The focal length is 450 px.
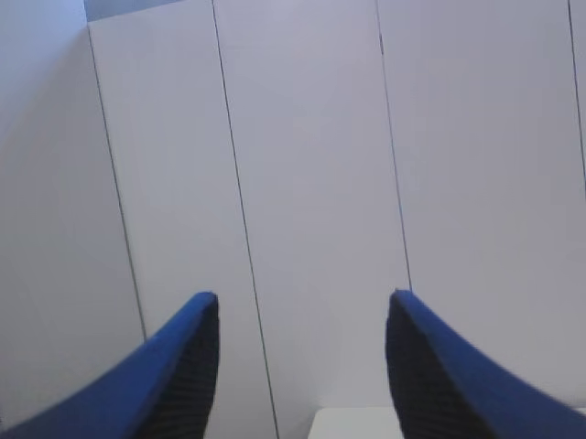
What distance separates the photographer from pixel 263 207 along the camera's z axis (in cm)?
116.3

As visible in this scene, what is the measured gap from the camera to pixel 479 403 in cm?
6.9

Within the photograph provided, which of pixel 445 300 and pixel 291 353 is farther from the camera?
pixel 291 353

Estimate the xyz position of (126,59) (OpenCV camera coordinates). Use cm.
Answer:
(-43.8, -38.1, 118.8)

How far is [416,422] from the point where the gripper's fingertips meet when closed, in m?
0.037

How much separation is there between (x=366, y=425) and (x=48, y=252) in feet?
2.788

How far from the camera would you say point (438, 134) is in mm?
1050

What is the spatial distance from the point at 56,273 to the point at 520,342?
1.093m

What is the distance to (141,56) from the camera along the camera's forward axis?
1178 millimetres

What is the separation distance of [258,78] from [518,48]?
1.941ft

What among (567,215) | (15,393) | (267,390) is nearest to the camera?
(15,393)

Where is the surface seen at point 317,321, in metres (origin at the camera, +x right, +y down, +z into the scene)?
(0.061, 0.305, 1.178)

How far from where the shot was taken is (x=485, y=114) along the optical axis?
1023mm

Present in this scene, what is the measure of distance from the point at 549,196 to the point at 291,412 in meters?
0.852

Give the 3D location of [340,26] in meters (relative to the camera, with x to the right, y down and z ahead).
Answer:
(0.108, -0.420, 1.059)

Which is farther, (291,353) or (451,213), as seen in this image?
(291,353)

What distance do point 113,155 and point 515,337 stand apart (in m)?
1.120

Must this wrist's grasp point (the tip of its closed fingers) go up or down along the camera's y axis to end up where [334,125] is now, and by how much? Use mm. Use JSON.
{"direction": "up", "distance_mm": 225}

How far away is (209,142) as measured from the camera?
1.171 metres

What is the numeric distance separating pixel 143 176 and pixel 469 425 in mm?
1240

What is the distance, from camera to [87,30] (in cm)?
120.2

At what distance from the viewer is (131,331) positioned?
123.1cm

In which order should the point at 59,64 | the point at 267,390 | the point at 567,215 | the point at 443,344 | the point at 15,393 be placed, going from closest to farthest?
1. the point at 443,344
2. the point at 15,393
3. the point at 567,215
4. the point at 59,64
5. the point at 267,390

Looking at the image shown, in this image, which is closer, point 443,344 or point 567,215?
point 443,344

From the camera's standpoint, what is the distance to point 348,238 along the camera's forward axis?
1.128 m

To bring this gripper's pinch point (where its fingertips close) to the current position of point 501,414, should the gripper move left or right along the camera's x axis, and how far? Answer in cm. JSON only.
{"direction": "right", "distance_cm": 2.8}

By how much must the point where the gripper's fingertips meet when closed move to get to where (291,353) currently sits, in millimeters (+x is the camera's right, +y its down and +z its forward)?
(-8, 366, 1087)
